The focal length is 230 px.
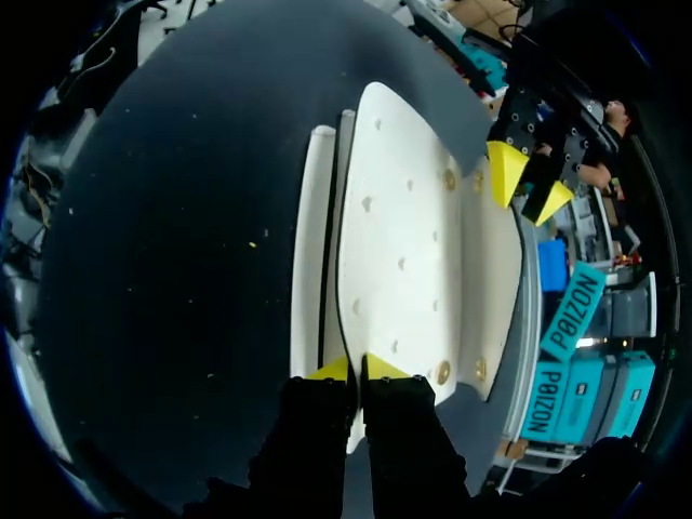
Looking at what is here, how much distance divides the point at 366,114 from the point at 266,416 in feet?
0.603

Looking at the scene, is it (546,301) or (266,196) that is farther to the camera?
(546,301)

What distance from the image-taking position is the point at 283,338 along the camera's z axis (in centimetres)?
12.3

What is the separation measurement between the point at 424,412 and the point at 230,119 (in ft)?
0.610

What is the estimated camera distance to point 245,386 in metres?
0.105

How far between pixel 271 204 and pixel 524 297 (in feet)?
2.959

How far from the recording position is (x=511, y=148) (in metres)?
0.097

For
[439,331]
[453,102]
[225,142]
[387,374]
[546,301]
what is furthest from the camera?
[546,301]

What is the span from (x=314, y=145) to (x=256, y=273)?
0.097 m

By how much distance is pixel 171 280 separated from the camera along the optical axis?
0.088 m

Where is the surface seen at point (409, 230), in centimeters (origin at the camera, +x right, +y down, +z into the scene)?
(3.0, -2.2, 13.0)

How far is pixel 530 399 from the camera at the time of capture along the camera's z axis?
600 millimetres

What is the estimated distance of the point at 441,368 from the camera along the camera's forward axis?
0.148 m

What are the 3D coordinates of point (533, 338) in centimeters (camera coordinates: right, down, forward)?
(65.0, 26.0, 63.4)

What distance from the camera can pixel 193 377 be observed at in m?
0.088

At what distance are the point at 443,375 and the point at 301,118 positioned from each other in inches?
8.63

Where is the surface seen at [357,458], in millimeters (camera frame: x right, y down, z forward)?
(0, 154, 139)

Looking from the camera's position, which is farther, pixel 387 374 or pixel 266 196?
pixel 266 196

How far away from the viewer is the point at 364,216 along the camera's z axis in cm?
10.8

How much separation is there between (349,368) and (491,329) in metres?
0.113

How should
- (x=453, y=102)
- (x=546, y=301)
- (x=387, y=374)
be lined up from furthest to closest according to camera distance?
(x=546, y=301) > (x=453, y=102) > (x=387, y=374)

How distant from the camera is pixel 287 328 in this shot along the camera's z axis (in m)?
0.125

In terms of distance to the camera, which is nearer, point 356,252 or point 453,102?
point 356,252
